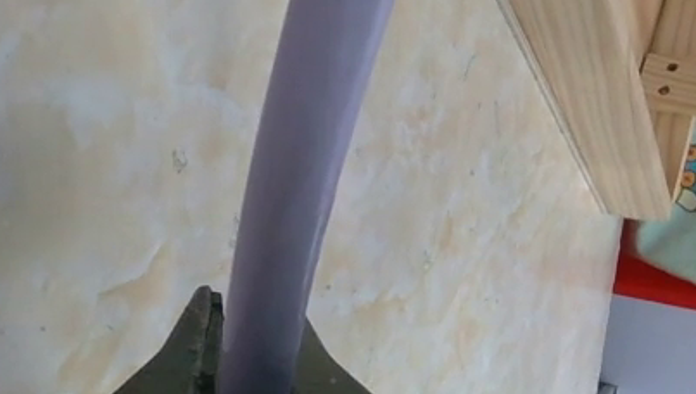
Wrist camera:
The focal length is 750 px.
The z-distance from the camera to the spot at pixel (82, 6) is 17.4 centimetres.
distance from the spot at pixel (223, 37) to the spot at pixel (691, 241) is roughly 65.9 centimetres
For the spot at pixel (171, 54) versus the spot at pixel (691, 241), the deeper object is the spot at pixel (691, 241).
